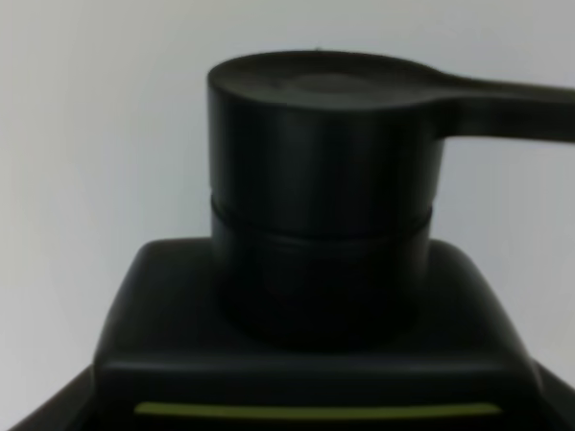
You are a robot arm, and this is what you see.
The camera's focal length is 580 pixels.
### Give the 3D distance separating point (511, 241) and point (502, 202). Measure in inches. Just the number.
0.5

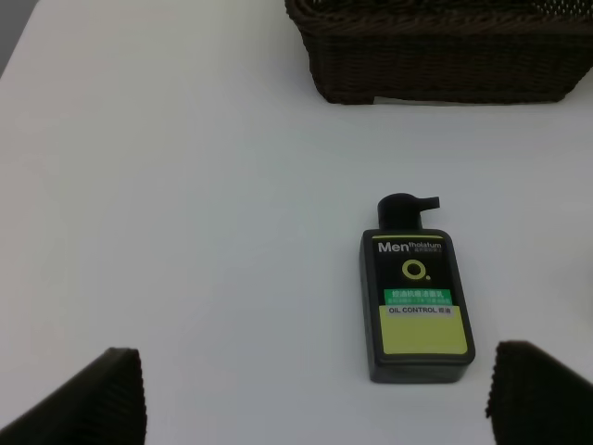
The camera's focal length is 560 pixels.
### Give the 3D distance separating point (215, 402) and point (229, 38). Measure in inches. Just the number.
15.3

